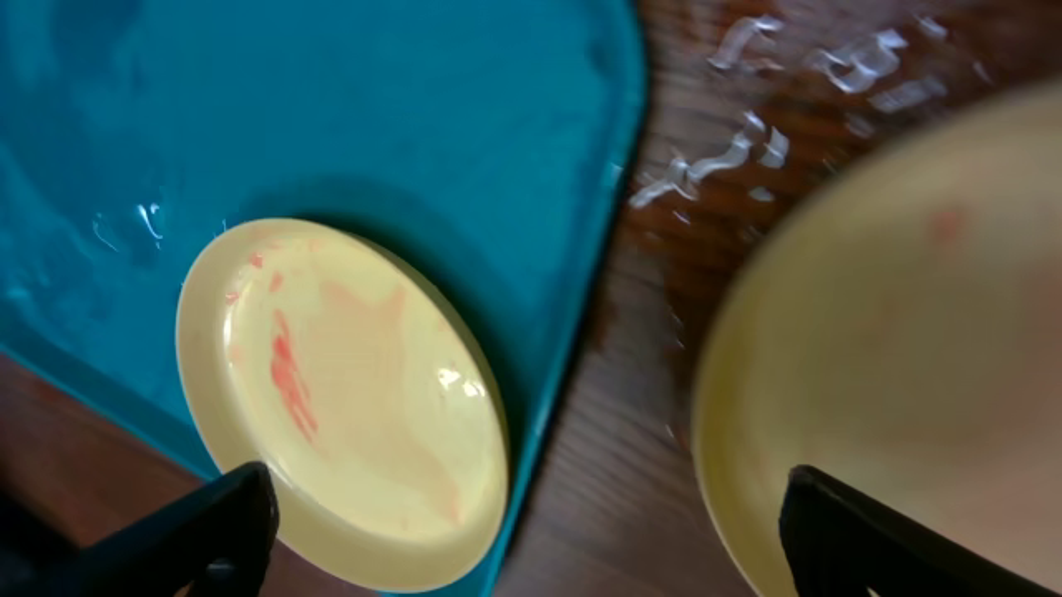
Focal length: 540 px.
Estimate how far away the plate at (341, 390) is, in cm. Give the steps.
True span ~ 19.1 cm
Edges: (211, 243), (482, 556)
Span in pixels = sqrt((482 - 211)**2 + (556 - 243)**2) = 414 px
Distance from the camera = focal length * true span / span in pixels = 540 * 19.1 / 414 = 24.9 cm
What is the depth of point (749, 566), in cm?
18.1
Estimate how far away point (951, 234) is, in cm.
14.9
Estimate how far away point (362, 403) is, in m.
0.264
